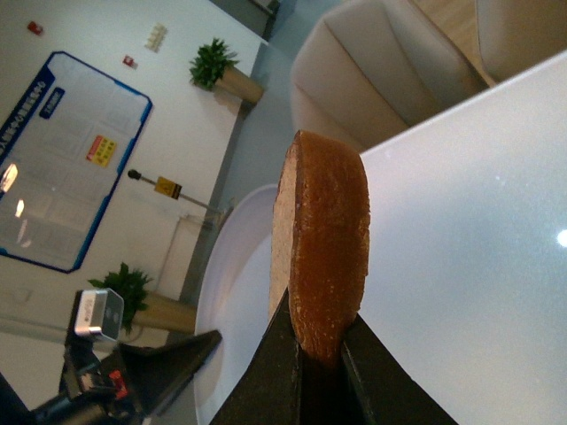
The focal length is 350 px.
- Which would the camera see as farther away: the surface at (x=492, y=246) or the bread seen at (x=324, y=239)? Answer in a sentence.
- The farther one is the surface at (x=492, y=246).
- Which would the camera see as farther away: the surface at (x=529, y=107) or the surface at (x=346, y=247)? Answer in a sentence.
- The farther one is the surface at (x=529, y=107).
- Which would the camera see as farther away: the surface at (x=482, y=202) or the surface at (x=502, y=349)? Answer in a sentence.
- The farther one is the surface at (x=482, y=202).
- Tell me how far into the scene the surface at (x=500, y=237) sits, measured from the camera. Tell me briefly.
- 43.3 centimetres, roughly.
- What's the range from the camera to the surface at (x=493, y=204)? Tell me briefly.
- Roughly 45.9 centimetres from the viewpoint.
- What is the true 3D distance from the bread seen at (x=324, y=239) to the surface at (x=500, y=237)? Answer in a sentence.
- They're about 43.8 centimetres apart.
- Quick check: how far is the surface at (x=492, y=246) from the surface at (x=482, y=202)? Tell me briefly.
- Best guess: 6.8 centimetres.
